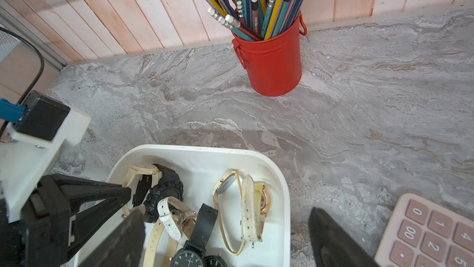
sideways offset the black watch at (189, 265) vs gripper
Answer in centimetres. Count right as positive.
-4.7
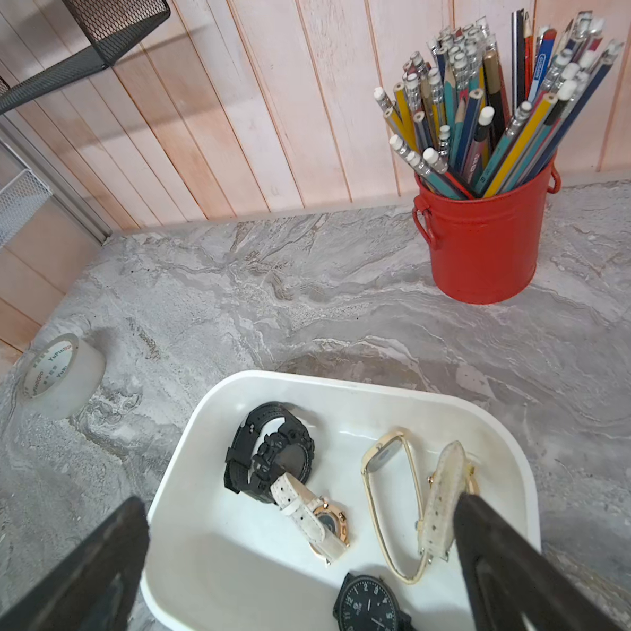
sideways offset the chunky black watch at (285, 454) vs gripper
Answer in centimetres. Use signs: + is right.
-1.7
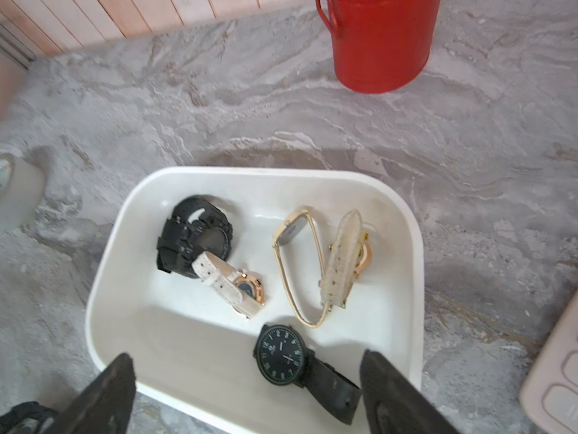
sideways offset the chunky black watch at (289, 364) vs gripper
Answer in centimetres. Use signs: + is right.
+2.8
